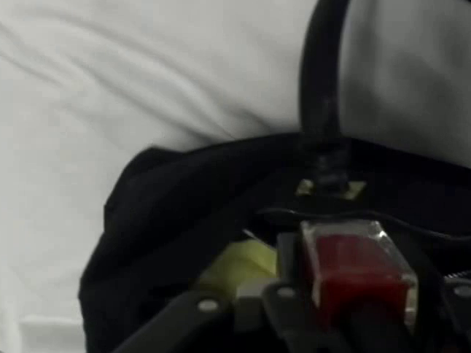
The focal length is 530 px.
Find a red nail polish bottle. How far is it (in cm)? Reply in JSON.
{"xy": [359, 267], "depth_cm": 14.0}
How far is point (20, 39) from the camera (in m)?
0.34
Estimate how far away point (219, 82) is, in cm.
31.5
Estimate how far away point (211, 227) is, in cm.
22.0
